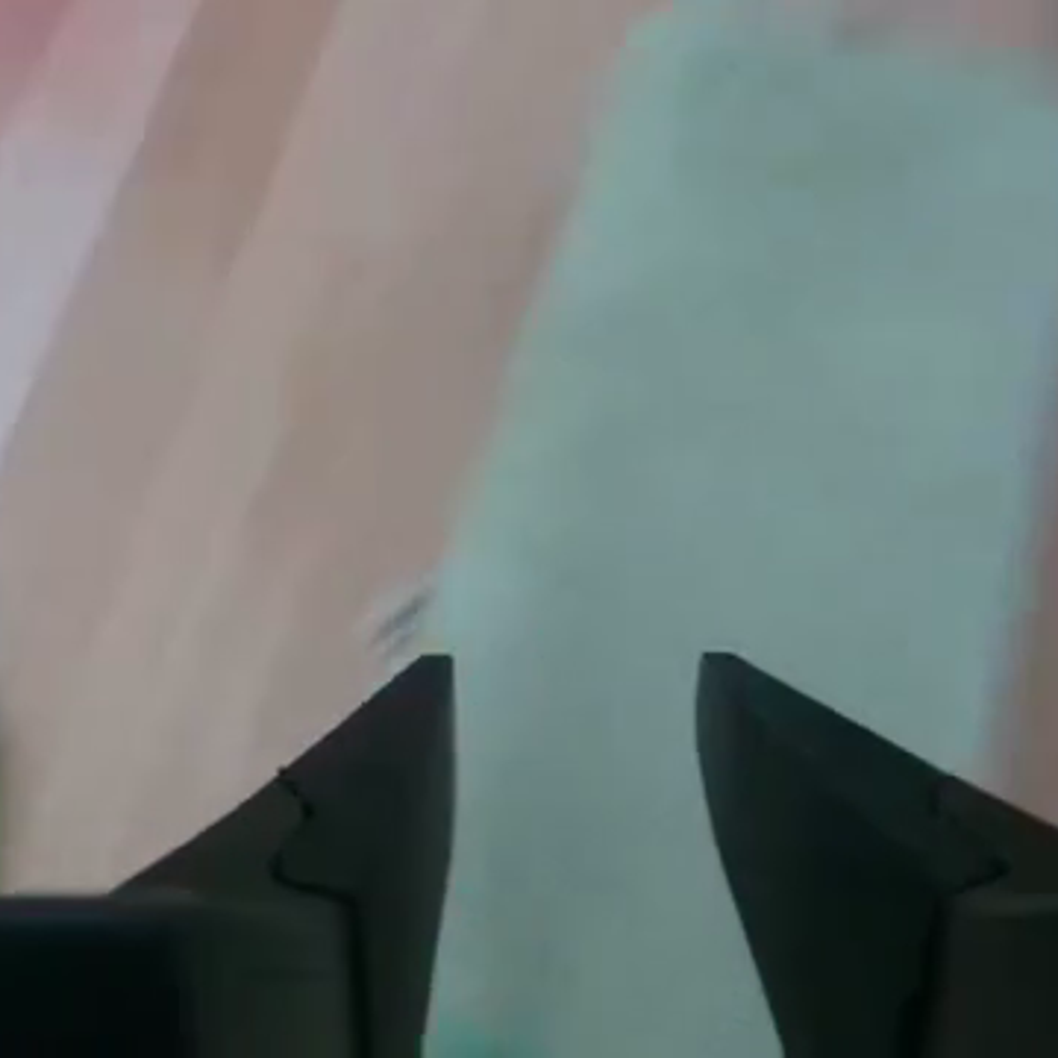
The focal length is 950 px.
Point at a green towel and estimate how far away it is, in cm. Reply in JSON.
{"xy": [762, 474], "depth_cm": 19.4}
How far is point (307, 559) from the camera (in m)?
0.21
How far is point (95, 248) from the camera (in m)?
0.26
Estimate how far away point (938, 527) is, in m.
0.18
